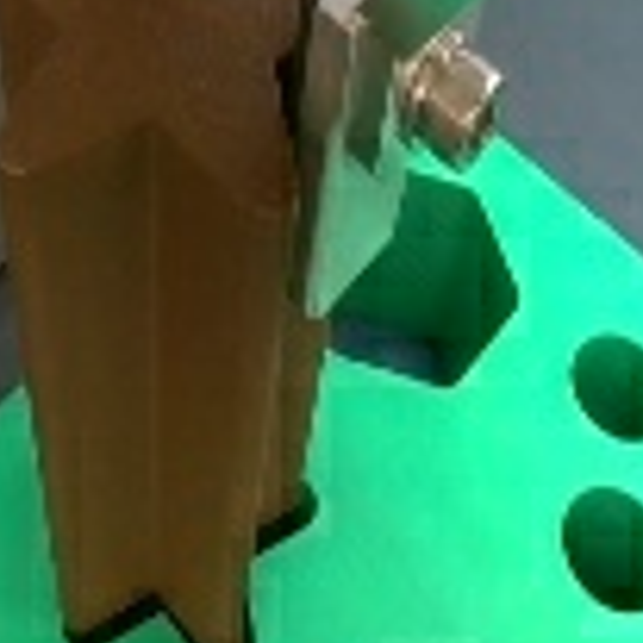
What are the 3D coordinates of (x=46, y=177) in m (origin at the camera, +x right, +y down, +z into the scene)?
(-0.034, -0.013, 0.117)

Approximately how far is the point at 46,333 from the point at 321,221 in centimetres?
4.0

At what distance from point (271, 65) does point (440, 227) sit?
146 millimetres

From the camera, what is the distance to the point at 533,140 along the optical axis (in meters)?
0.340

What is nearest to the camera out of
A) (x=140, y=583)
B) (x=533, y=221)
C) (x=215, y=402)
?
(x=215, y=402)

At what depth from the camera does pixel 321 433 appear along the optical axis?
21.9 cm

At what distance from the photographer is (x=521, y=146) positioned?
13.31 inches

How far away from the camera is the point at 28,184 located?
0.117 meters

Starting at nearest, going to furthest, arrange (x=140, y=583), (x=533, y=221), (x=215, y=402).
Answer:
(x=215, y=402), (x=140, y=583), (x=533, y=221)

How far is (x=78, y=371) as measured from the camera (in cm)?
14.1

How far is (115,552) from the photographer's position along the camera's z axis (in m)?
0.172

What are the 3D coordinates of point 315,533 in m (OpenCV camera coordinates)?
(-0.002, 0.034, 0.208)

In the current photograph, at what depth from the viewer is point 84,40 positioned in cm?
12.5

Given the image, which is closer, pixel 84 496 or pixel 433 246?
pixel 84 496

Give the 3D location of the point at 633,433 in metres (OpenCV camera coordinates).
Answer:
(0.074, 0.020, 0.249)

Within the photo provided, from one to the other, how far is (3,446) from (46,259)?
0.300 feet

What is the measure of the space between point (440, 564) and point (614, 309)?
2.74 inches

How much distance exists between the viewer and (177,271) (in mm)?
133

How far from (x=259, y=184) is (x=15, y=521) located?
0.358ft

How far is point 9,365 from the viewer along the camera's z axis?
0.900 ft

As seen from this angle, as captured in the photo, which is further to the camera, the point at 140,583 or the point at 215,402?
the point at 140,583

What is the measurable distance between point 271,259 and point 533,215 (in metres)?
0.145
